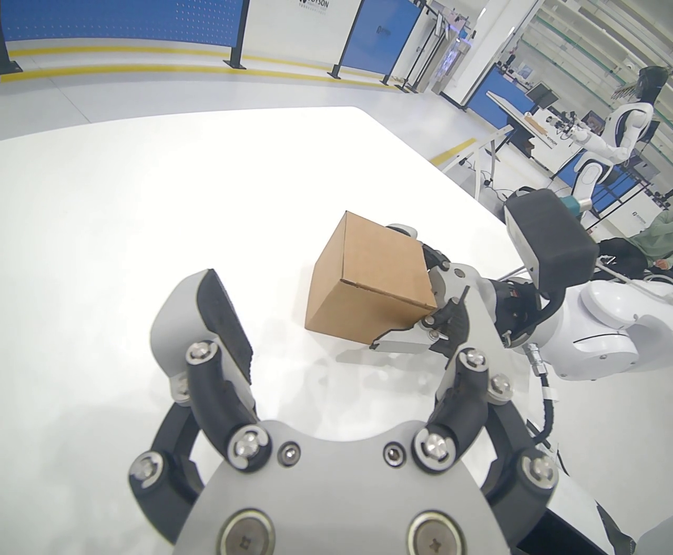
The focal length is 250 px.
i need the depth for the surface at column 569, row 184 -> about 156.0 in
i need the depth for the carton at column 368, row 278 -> about 7.2 in
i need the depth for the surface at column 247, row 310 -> about 8.5 in
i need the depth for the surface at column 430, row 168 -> about 24.0 in
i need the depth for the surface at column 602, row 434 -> about 50.9 in
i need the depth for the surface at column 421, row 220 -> about 17.5 in
